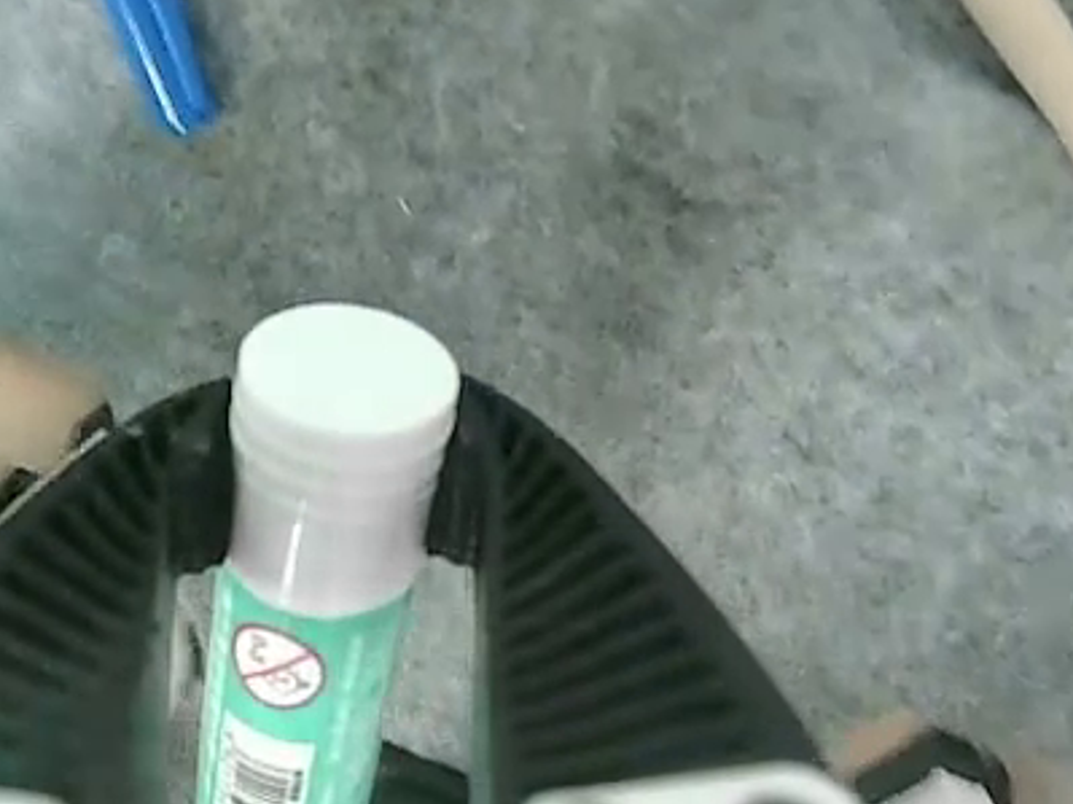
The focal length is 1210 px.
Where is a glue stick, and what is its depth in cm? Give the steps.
Position in the image: (342, 385)
Endpoints: (219, 580), (406, 603)
Apparent span = √((406 − 219)² + (603 − 580)²) = 188 px
Real span ≈ 1.9 cm
Depth = focal length × real span ÷ apparent span = 1210 × 1.9 ÷ 188 = 12.2 cm
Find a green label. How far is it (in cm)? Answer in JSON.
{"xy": [294, 692], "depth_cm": 12.7}
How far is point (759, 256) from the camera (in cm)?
21.7
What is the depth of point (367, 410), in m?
0.12
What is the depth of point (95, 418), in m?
0.25
